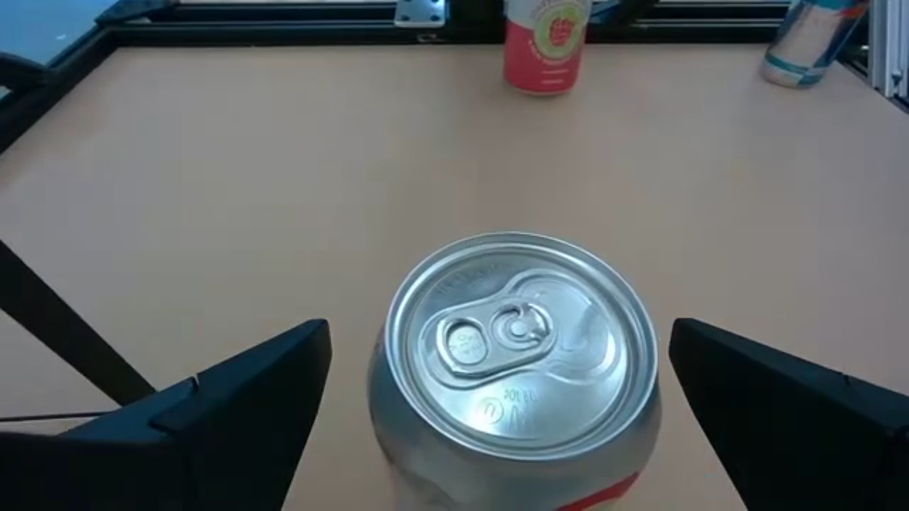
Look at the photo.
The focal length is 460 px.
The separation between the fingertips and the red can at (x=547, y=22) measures 0.338 metres.
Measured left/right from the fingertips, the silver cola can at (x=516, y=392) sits 0.001 metres to the right.
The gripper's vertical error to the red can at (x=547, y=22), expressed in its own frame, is 0.111 metres up.
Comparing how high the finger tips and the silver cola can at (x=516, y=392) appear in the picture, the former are higher.
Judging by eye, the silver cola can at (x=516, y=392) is 0.088 metres from the camera.
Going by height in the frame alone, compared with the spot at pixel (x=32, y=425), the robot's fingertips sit higher.
